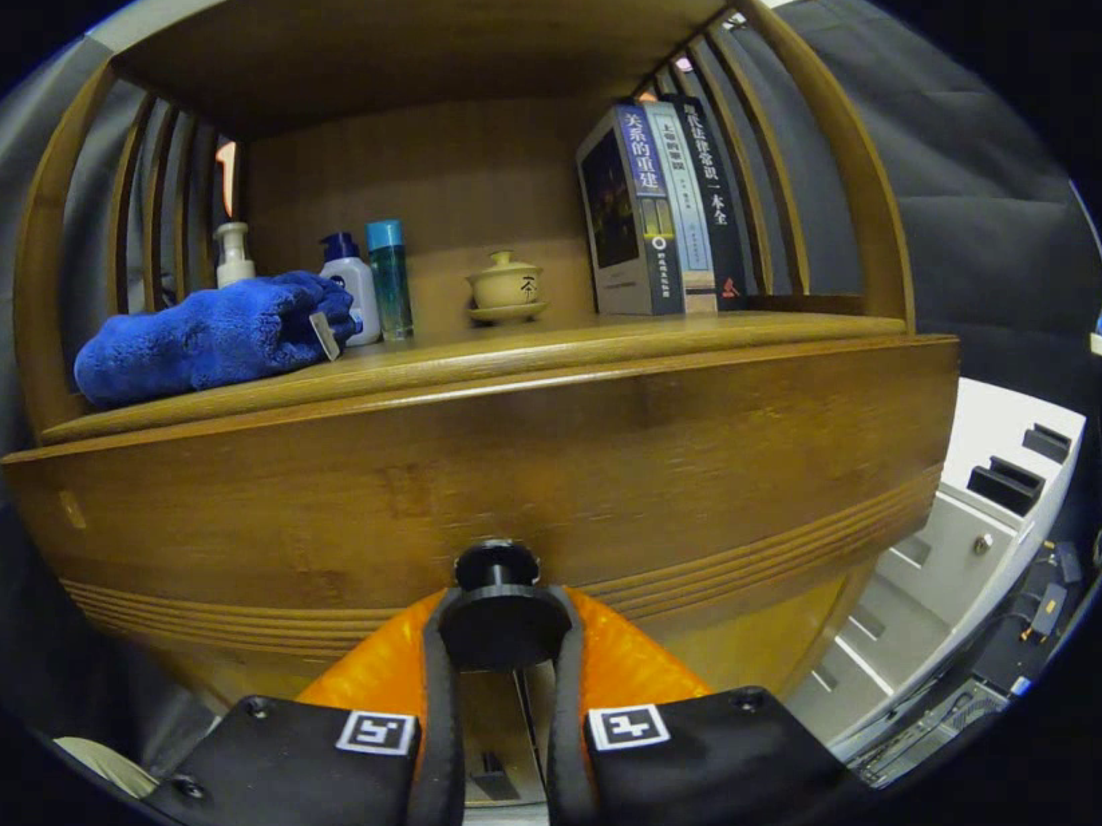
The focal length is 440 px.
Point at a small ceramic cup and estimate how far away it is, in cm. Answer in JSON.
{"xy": [508, 283], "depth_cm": 39.3}
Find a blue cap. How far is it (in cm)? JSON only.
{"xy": [382, 229], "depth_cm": 36.9}
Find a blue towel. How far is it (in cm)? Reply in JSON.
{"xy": [233, 336], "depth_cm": 17.7}
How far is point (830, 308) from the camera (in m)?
0.235
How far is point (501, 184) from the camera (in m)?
0.439
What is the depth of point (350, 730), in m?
0.061
